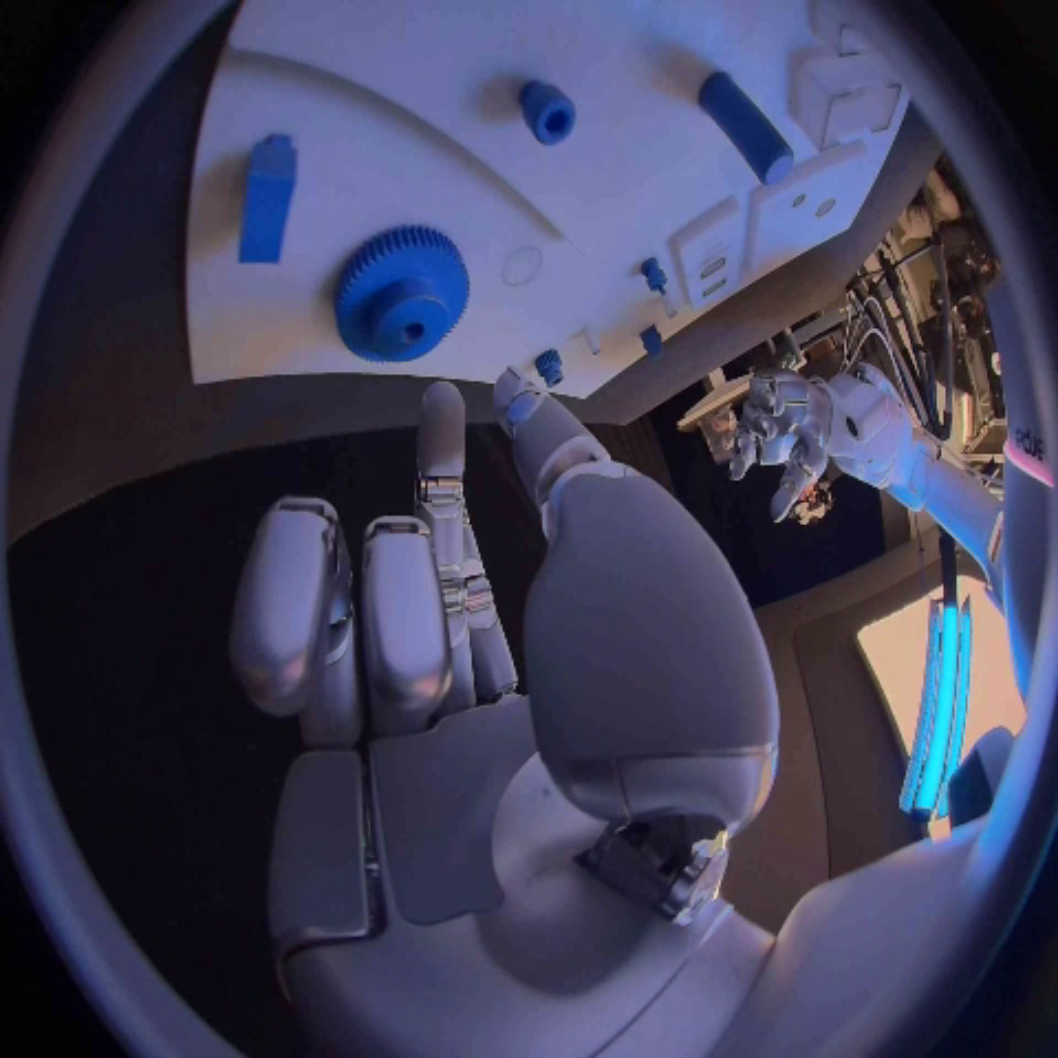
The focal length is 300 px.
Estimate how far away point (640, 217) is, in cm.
12.2
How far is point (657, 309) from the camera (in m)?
0.229
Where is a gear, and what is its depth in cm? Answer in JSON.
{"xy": [400, 294], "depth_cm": 9.7}
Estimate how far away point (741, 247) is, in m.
0.157
